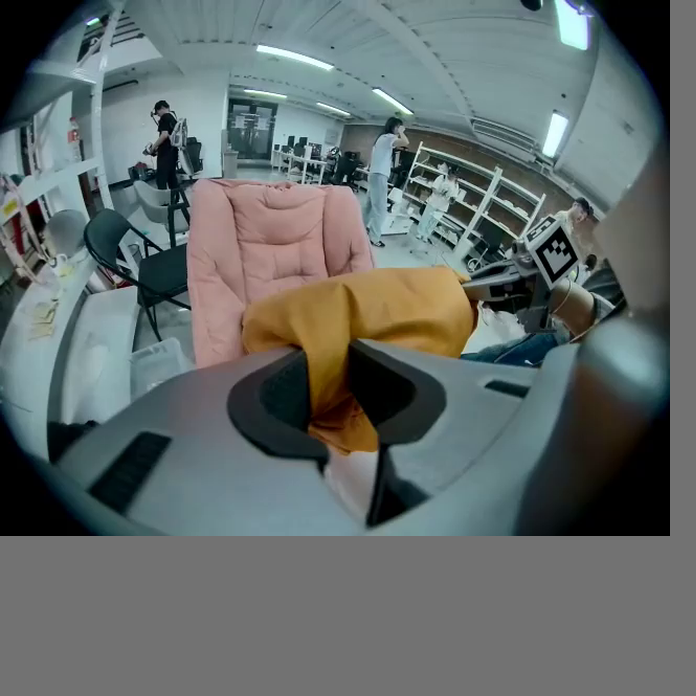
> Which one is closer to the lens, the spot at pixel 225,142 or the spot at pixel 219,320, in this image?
the spot at pixel 219,320
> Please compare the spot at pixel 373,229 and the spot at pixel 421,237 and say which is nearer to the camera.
the spot at pixel 373,229
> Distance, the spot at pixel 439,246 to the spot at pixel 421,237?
about 0.53 m
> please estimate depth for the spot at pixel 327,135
about 5.10 m
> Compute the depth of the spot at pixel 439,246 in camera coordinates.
about 3.01 m
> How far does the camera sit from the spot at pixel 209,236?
about 0.40 m
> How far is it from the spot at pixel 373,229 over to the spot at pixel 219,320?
about 2.09 m
